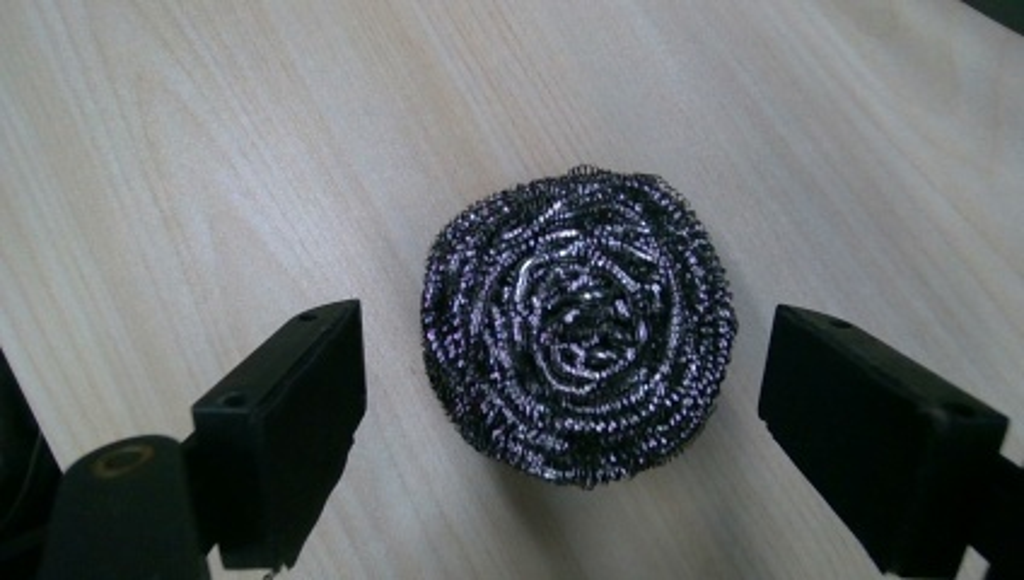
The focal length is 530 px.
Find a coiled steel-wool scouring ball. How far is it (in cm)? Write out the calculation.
Position in the image: (580, 317)
Opposite edges: (428, 376), (726, 284)
Size in pixels = √((726 − 428)² + (376 − 284)²) = 312 px
Real size ≈ 5.6 cm
Distance = focal length × real size / size in pixels = 530 × 5.6 / 312 = 9.5 cm
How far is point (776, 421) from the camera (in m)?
0.09
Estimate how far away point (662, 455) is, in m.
0.09
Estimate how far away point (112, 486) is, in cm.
5.5
